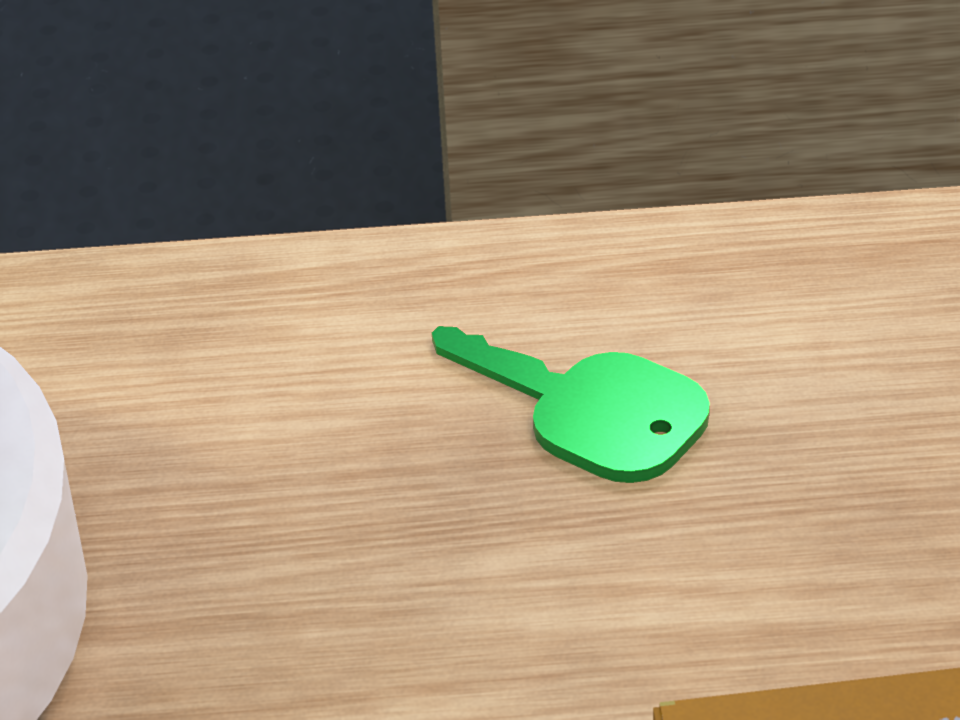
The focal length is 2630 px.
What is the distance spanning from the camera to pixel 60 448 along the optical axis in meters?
0.425

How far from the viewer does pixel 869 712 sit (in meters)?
0.399

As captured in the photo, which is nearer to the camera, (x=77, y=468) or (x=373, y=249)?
(x=77, y=468)

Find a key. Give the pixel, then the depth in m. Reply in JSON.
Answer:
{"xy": [596, 406], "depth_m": 0.469}

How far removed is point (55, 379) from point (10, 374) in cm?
5.2

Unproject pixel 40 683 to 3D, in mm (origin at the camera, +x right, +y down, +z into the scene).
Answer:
(-69, 51, 416)

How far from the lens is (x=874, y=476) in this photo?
17.99 inches

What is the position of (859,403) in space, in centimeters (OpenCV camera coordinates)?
(6.8, 0.8, 47.1)

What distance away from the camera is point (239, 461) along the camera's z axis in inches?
18.37

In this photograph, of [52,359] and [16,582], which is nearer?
[16,582]

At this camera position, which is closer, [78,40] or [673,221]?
[673,221]

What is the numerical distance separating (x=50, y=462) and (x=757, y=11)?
1.100 m

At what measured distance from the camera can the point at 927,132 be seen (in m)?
1.539

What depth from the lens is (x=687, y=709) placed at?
0.401 metres

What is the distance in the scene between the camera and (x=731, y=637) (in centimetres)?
43.0

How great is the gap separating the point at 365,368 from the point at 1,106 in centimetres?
166.2

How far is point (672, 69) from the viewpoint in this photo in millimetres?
1498
